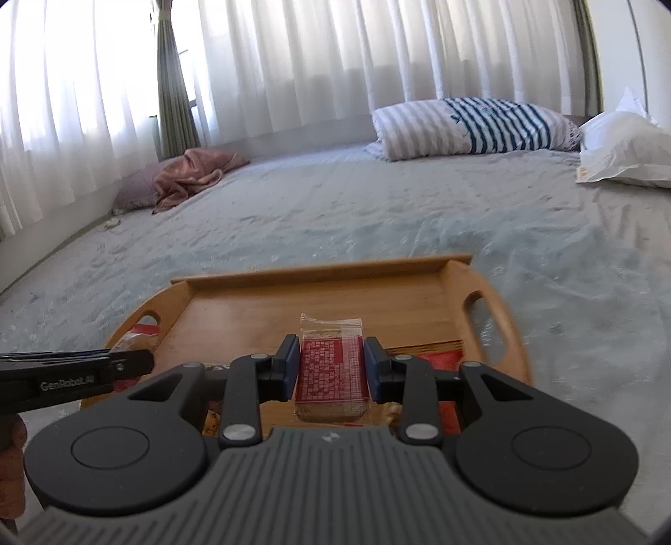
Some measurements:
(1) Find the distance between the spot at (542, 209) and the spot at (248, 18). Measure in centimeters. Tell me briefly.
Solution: It comes to 165.6 cm.
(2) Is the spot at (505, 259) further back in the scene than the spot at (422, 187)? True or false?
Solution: false
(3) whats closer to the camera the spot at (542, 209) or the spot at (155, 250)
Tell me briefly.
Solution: The spot at (542, 209) is closer to the camera.
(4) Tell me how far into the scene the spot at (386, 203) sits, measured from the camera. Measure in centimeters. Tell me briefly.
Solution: That's 60.9 cm.
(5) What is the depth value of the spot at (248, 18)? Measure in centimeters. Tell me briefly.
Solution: 122.3 cm from the camera.
